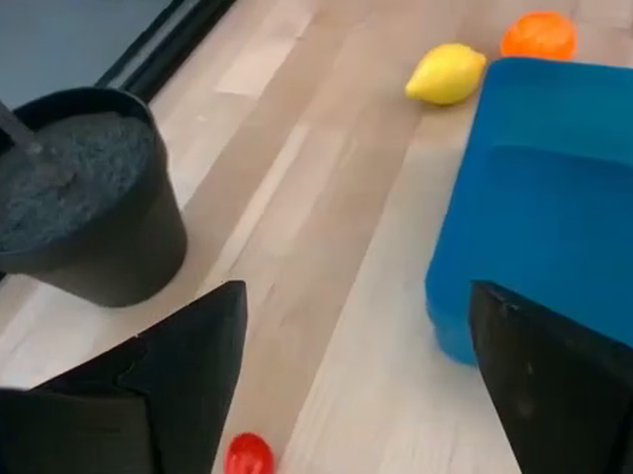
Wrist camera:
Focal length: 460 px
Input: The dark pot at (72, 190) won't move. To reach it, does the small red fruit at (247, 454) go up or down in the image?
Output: Up.
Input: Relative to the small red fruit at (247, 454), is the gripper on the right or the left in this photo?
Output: Right.
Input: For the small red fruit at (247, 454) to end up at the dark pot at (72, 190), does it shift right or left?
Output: Left.
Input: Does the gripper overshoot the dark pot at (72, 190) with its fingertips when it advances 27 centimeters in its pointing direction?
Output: Yep.
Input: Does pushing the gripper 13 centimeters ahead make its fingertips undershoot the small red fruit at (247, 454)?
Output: Nope.
